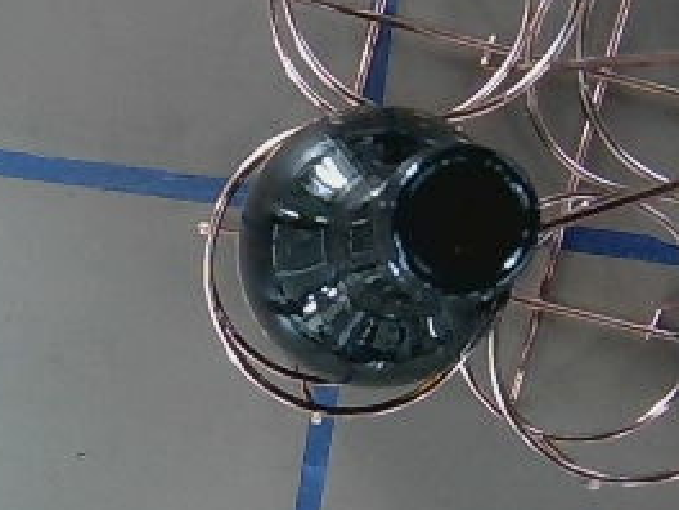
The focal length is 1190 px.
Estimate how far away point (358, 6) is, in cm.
44.2
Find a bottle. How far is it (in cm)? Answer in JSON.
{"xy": [389, 227], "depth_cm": 20.5}
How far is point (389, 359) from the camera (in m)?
0.296
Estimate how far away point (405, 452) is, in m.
0.470
